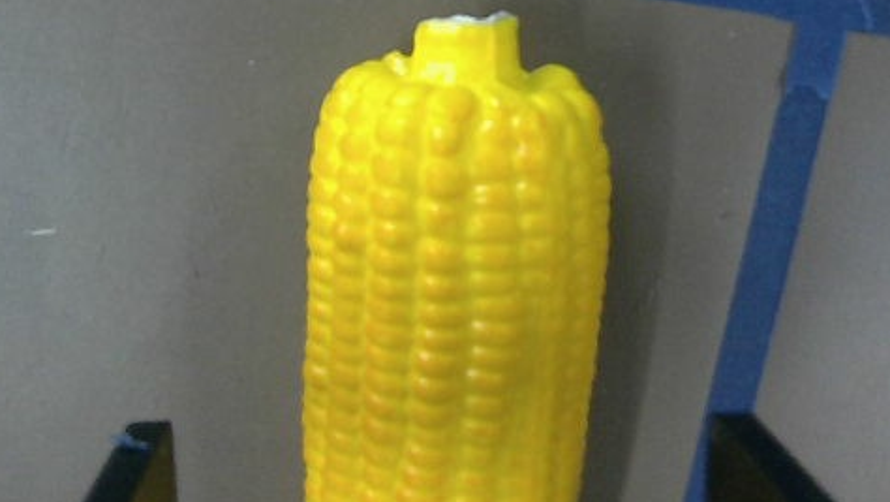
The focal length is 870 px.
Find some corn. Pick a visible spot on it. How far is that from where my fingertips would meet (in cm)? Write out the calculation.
Where the fingertips would meet: pixel (435, 437), depth: about 16.0 cm
Corn: pixel (460, 185), depth: about 13.0 cm
Forward = object depth - fingertip depth = 13.0 - 16.0 = -3.0 cm
Right of the fingertips: about 0.1 cm
Down from the fingertips: about -4.9 cm
Total distance = sqrt(forward^2 + right^2 + down^2) = sqrt((-3.0)^2 + 0.1^2 + (-4.9)^2) = 5.7 cm
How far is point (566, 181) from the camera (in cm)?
13.4
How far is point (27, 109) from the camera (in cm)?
17.0
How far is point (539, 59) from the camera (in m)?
0.17
